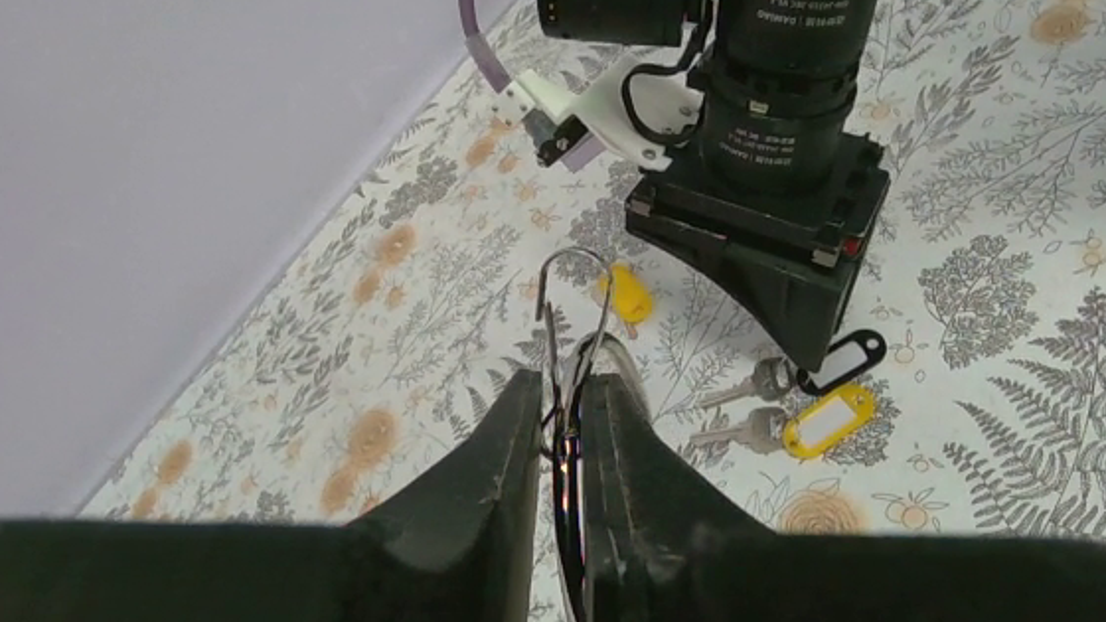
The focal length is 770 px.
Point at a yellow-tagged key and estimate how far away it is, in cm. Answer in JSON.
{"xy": [846, 409], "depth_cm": 38.0}
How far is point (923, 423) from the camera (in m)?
0.361
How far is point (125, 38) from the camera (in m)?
0.577
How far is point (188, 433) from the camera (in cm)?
64.8
